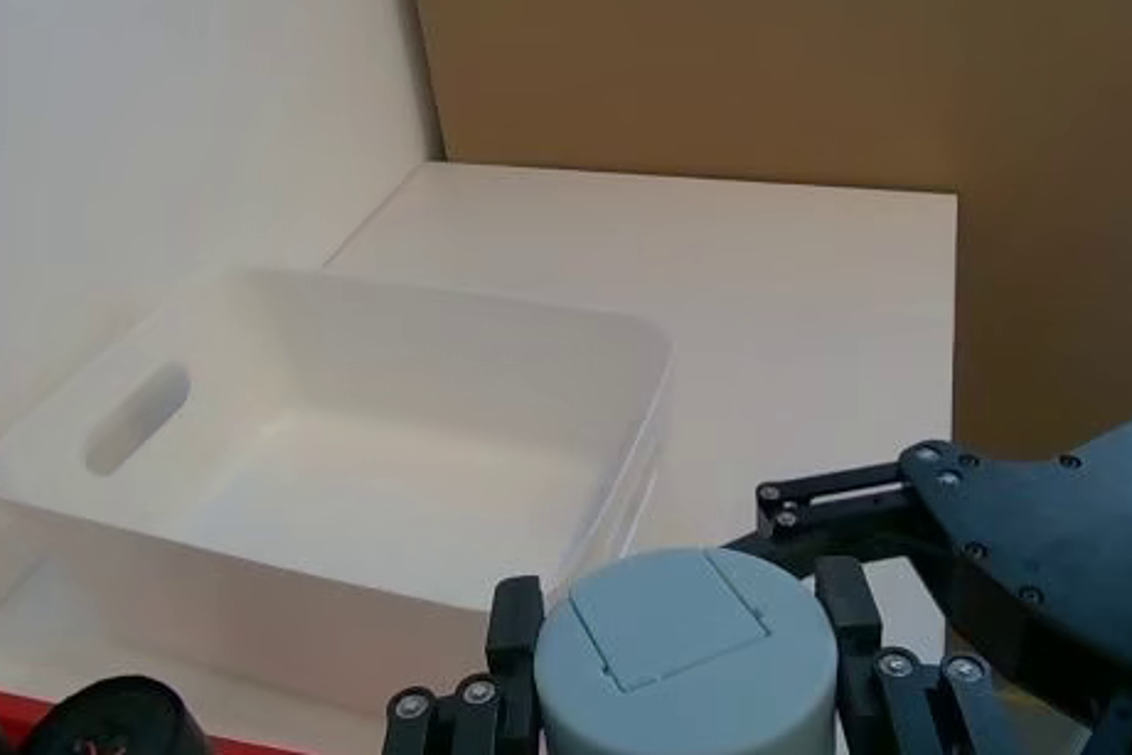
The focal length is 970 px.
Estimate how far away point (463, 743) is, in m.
0.150
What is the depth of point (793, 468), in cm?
57.0
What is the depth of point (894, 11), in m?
0.740
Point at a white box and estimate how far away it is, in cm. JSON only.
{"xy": [289, 488], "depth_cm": 57.6}
